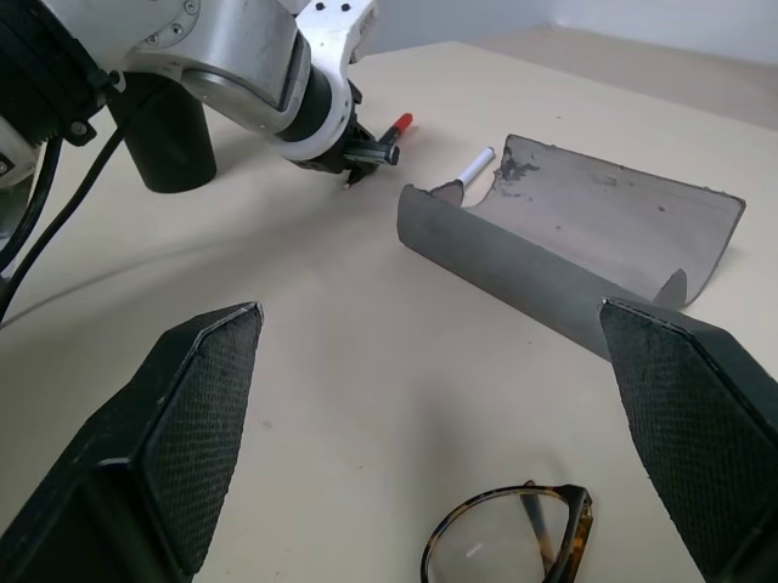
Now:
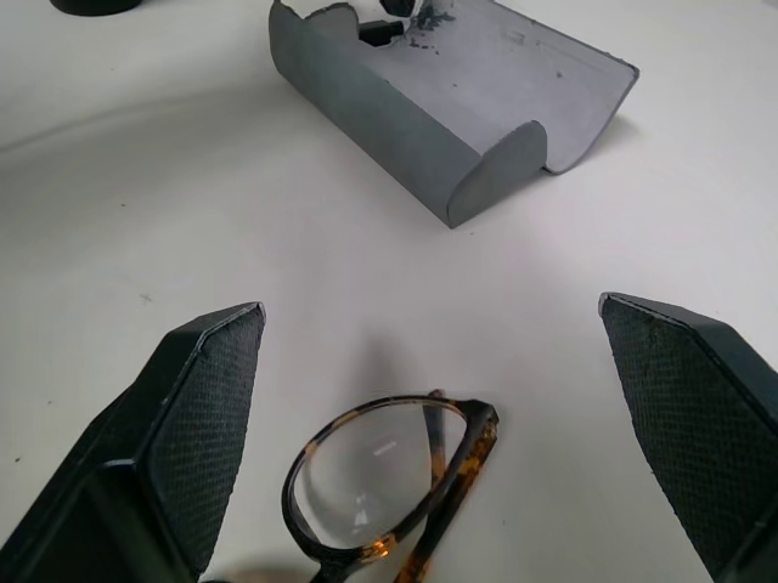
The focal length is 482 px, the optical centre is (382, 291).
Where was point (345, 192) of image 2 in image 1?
[413, 314]
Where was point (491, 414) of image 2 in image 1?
[585, 496]
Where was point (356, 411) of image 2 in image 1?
[466, 505]
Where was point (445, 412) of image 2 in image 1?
[542, 498]
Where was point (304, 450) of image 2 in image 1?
[429, 543]
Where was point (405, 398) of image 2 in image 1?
[505, 490]
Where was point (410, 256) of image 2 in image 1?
[480, 364]
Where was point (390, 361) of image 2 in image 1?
[484, 458]
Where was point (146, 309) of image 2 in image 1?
[267, 433]
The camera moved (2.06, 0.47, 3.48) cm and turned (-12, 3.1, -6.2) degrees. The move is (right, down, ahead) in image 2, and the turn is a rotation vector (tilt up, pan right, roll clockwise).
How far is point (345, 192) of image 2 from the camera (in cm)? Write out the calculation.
Match in image 1: (413, 314)
Lens distortion: small
Corrected for the turn = (413, 314) rotated by (12, -3.1, 6.2) degrees = (390, 214)
Shift in x = 390 - 345 = 45 px
Pixels from centre = 390 - 382 = 8 px
Depth = (focal length · move right - pixels from centre · move ahead) / shift = (482 · 2.06 - 8 · 3.48) / 45 = (992.92 - 27.84) / 45 = 965.08 / 45 = 21.4 cm
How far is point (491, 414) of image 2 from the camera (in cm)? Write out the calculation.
Match in image 1: (585, 496)
Lens distortion: small
Corrected for the turn = (585, 496) rotated by (12, -3.1, 6.2) degrees = (527, 400)
Shift in x = 527 - 491 = 36 px
Pixels from centre = 527 - 382 = 145 px
Depth = (focal length · move right - pixels from centre · move ahead) / shift = (482 · 2.06 - 145 · 3.48) / 36 = (992.92 - 504.6) / 36 = 488.32 / 36 = 13.6 cm
